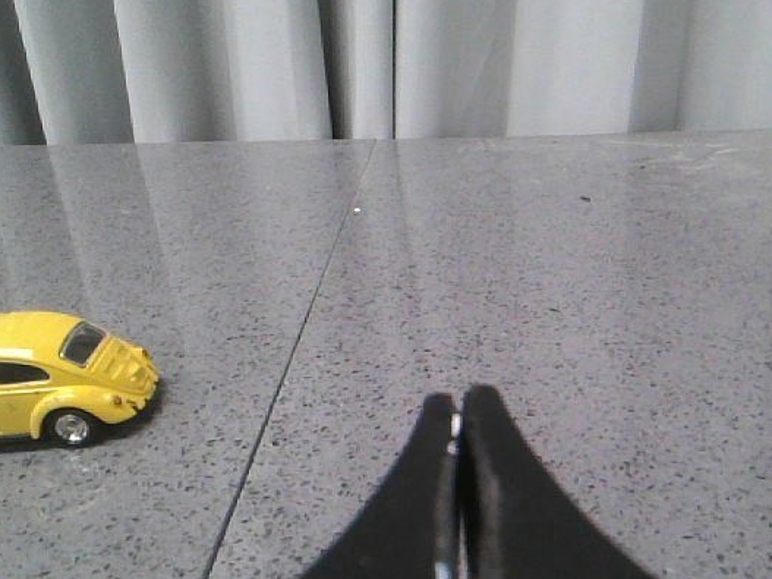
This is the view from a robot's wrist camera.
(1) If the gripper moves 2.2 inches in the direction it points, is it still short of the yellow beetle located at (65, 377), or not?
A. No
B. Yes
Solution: B. Yes
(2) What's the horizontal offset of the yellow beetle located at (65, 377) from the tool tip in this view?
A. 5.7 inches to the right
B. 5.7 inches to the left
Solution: B. 5.7 inches to the left
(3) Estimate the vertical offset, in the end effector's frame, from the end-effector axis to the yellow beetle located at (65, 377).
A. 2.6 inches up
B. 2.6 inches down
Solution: B. 2.6 inches down
